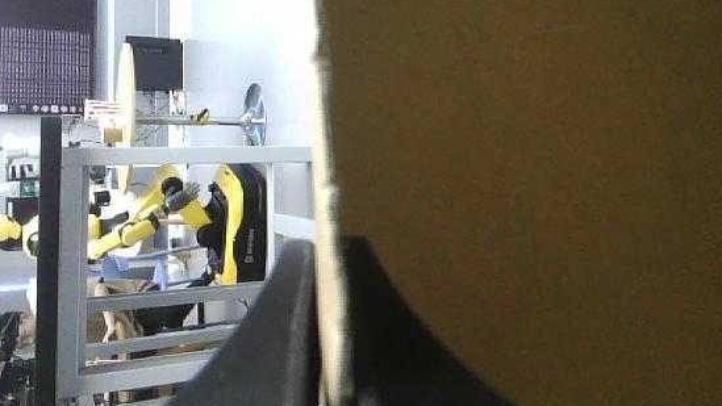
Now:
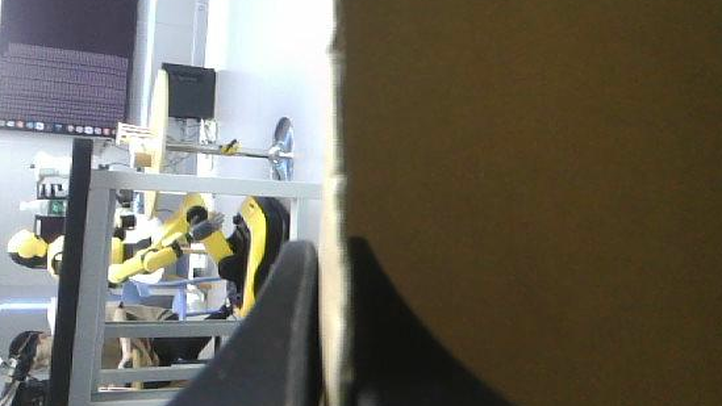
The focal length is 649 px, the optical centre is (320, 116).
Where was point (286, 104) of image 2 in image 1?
[255, 70]
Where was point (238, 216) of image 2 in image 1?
[214, 184]
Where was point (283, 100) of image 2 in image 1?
[253, 66]
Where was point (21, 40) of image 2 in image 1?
out of view
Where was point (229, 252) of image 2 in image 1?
[207, 220]
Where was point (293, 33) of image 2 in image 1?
[259, 0]
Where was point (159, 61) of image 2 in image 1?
[122, 34]
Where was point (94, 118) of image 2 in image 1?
[59, 97]
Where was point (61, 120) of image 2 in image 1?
[25, 100]
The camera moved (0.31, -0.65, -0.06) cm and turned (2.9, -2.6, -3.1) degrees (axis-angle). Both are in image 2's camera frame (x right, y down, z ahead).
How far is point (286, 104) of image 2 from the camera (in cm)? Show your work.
Match in image 1: (255, 70)
Lens distortion: small
Without the rotation = (255, 70) rotated by (-2.9, 2.6, 3.1) degrees = (286, 100)
Shift in y = 100 − 104 = -4 px, too small to triangulate
Depth ≈ 345.4 cm
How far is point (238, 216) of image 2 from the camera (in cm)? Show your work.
Match in image 1: (214, 184)
Lens distortion: small
Without the rotation = (214, 184) rotated by (-2.9, 2.6, 3.1) degrees = (239, 212)
Shift in y = 212 − 216 = -4 px, too small to triangulate
Depth ≈ 364.3 cm
